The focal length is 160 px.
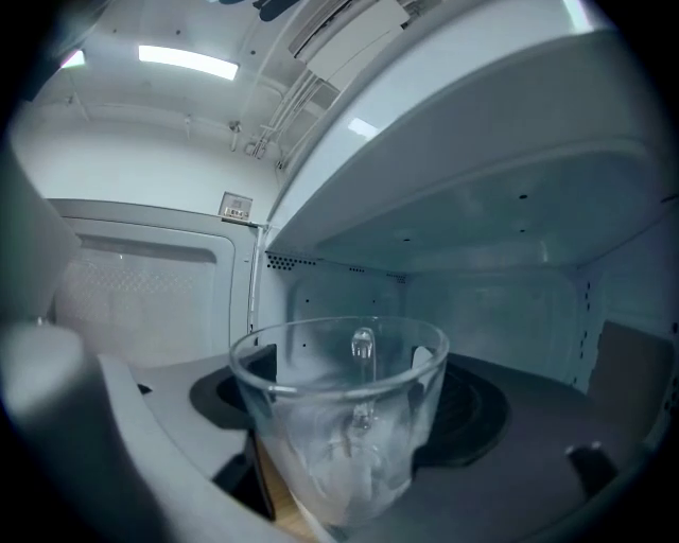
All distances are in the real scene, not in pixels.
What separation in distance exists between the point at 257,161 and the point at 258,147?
10.62 inches

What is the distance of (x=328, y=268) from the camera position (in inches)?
8.37

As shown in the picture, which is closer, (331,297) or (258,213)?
(331,297)

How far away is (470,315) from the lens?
0.20 meters

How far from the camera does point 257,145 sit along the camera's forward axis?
206.1 centimetres

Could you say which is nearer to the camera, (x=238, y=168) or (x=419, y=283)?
(x=419, y=283)

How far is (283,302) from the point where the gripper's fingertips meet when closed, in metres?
0.09

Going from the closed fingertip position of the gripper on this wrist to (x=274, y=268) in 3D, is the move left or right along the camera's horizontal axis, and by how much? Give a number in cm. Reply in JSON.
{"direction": "left", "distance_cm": 6.9}

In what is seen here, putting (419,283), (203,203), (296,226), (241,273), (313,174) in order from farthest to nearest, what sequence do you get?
(203,203), (419,283), (241,273), (296,226), (313,174)

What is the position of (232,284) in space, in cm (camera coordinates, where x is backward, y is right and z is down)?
(-15.1, -11.7, 1.6)

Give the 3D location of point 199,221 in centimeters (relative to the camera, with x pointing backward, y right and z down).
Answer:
(-13.1, -14.9, -5.1)

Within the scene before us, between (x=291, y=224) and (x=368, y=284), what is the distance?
0.648 feet

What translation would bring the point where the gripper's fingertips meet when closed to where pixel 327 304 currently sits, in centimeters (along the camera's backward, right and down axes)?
(-11.6, -1.5, -0.3)

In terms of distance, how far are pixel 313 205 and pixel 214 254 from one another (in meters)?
0.14

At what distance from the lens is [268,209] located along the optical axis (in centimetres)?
248.6

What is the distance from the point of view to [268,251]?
0.549ft

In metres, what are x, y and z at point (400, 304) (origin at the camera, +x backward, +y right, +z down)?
(-0.296, 0.111, 0.068)

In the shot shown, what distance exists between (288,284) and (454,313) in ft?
0.82

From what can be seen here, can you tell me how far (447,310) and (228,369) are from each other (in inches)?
11.17

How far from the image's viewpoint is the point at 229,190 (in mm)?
2063

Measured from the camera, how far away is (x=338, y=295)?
233 millimetres

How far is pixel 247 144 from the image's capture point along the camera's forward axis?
2004 mm

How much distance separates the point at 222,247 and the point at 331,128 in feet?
0.52

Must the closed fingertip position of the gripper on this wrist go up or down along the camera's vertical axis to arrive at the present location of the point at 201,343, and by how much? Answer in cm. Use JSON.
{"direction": "down", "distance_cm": 2.8}

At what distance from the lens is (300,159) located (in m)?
0.08

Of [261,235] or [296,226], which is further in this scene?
[261,235]

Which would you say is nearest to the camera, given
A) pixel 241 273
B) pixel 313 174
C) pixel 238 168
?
pixel 313 174
